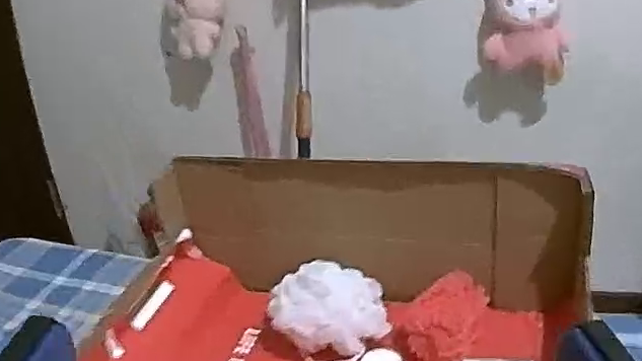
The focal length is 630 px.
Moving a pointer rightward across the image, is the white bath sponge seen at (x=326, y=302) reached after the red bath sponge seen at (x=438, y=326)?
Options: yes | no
no
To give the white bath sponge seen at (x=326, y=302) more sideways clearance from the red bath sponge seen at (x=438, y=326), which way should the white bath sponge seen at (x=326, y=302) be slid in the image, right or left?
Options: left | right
left
